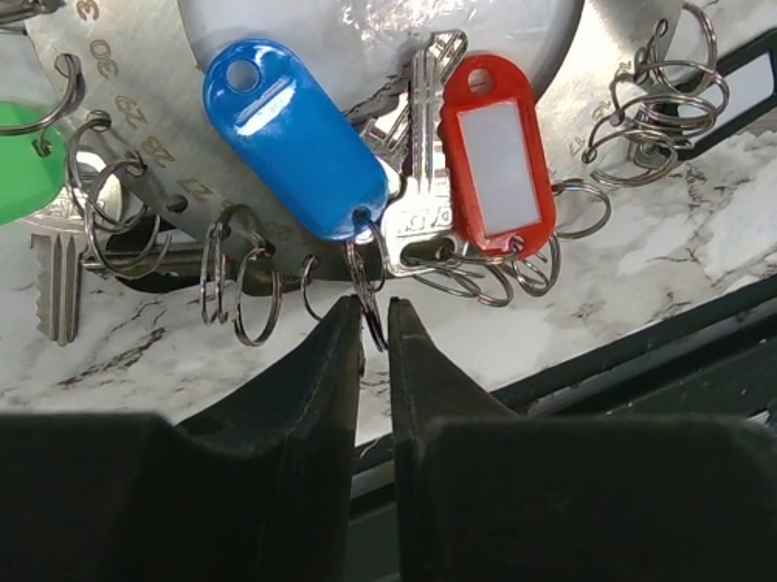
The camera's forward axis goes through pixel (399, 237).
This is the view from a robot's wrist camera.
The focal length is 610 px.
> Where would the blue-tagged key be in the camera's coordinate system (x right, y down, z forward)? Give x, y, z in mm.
(-27, -26, 123)
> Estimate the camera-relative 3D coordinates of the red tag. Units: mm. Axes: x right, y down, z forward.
(21, -25, 142)
